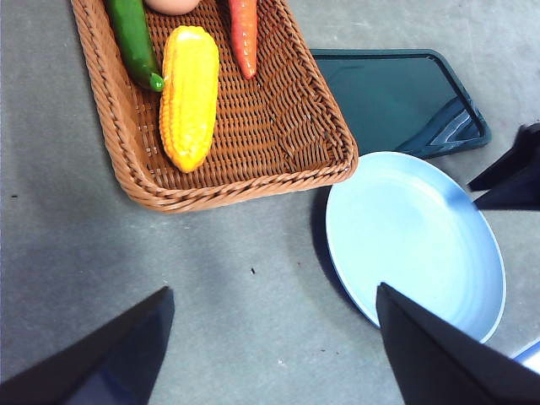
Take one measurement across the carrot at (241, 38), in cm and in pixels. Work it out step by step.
Physical size ≈ 2.5 cm
Opposite edges: (231, 39), (256, 38)
Size in the image = √((256 - 231)² + (39 - 38)²) = 25 px
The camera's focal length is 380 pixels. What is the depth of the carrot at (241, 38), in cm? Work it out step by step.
Depth = focal length · physical size / size in the image = 380 · 2.5 / 25 = 38.0 cm
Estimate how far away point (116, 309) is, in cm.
27.2
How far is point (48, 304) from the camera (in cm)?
25.9
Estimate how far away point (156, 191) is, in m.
0.249
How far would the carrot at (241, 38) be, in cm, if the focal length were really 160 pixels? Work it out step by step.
Depth = focal length · physical size / size in the image = 160 · 2.5 / 25 = 16.0 cm
